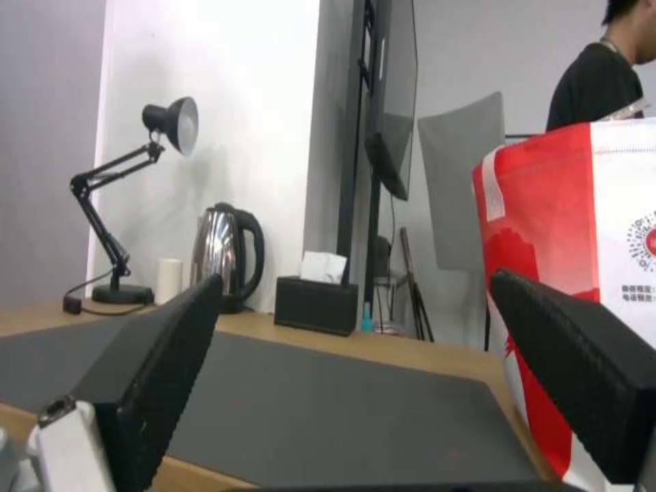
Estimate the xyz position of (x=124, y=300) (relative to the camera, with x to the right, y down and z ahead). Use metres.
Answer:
(-0.539, 0.105, 0.870)

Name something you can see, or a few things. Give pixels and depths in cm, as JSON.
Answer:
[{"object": "bag", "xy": [581, 273], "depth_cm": 28.7}]

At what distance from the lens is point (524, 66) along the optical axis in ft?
8.965

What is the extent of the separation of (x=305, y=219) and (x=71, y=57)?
89.4cm

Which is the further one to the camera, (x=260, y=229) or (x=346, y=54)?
(x=346, y=54)

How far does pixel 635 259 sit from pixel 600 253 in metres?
0.022

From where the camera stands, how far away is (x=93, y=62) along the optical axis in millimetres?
1158

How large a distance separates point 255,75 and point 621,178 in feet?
3.092

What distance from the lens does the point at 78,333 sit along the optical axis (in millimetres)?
587

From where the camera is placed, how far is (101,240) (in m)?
0.912

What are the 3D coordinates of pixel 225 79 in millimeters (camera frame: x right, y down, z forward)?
(-326, -397, 1047)

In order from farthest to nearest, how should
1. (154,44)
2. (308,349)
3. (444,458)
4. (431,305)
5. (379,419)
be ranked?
(431,305)
(154,44)
(308,349)
(379,419)
(444,458)

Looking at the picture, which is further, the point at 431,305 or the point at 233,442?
the point at 431,305

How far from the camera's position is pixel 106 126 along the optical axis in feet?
3.897

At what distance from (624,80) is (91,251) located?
173.6 centimetres

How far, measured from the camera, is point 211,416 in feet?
1.193

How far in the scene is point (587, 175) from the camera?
0.293 meters

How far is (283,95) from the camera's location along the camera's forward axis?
0.985 m
